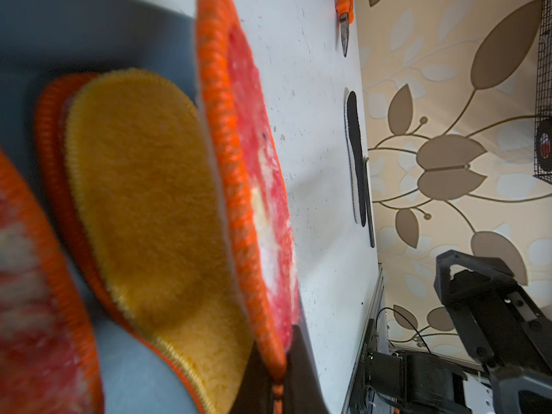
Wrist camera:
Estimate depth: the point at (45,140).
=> 2.9 in
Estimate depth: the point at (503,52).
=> 18.1 in
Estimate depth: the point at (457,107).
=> 20.4 in
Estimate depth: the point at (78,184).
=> 3.0 in
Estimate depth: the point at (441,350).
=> 26.6 in
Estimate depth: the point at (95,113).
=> 3.1 in
